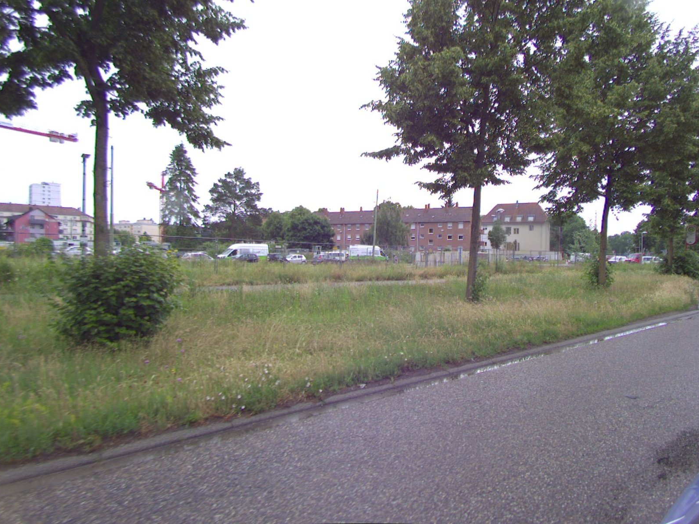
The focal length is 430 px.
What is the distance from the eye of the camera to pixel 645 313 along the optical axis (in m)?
11.4

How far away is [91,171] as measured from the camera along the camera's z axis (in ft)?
23.2

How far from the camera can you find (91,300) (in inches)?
266

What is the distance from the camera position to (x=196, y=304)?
11159mm

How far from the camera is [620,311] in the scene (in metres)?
11.1

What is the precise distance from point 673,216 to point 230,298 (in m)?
25.2

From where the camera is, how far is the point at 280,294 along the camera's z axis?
42.2ft

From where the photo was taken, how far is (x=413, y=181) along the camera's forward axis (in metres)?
15.5

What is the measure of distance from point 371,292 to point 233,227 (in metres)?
67.8

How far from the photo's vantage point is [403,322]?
771 centimetres

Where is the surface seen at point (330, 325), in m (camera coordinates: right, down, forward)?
(-0.36, 1.23, 8.70)

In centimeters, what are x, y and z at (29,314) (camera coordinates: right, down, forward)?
(-588, 93, 823)

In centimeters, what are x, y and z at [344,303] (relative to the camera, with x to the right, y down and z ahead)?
(-12, 111, 1212)

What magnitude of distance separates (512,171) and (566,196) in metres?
8.13

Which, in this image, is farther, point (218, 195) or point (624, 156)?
point (218, 195)

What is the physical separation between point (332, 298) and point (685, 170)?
16091mm

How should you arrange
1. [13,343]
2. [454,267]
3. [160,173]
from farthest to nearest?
[160,173] → [454,267] → [13,343]

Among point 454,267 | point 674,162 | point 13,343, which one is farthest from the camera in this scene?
point 454,267

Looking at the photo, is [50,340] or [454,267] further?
[454,267]

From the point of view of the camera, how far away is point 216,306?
1089cm

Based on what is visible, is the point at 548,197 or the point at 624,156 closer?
the point at 624,156

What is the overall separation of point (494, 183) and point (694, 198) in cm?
1689

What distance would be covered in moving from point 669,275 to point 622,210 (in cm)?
820
